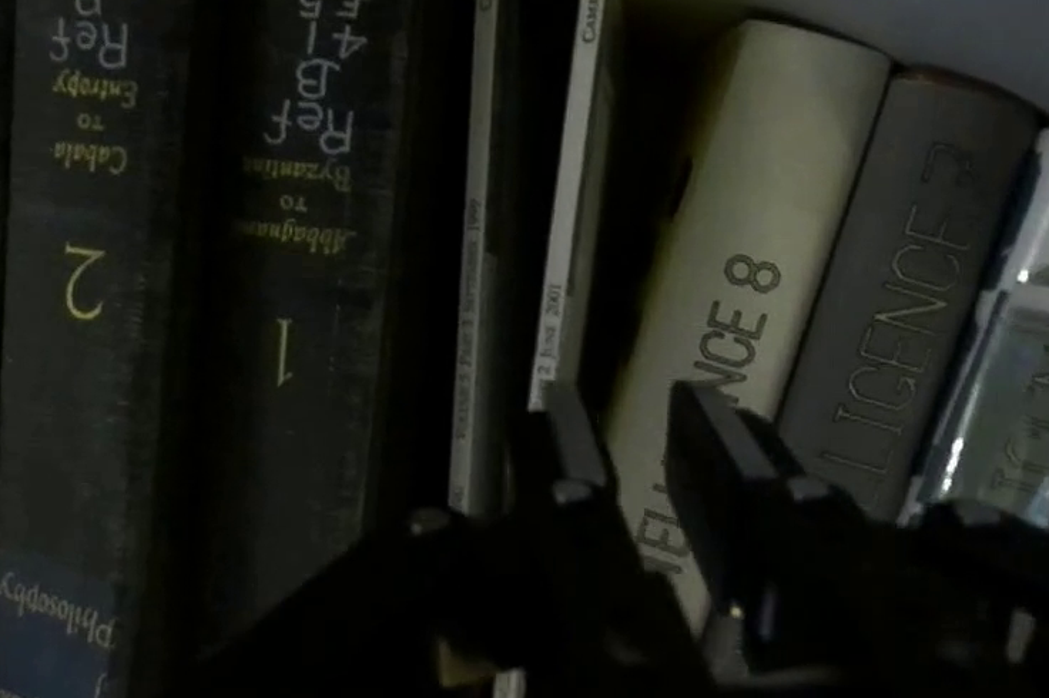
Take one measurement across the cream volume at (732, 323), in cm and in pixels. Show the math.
True size ≈ 4.3 cm
Edge pixels: (646, 295), (797, 345)
Size in pixels = √((797 - 646)² + (345 - 295)²) = 159 px
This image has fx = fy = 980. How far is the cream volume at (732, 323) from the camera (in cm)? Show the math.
Distance from the camera = focal length × true size / size in pixels = 980 × 4.3 / 159 = 26.5 cm
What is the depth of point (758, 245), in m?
0.269
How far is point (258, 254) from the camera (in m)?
0.230
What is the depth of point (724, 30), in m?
0.295
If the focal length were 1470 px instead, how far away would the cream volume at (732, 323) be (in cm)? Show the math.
Distance from the camera = focal length × true size / size in pixels = 1470 × 4.3 / 159 = 39.8 cm
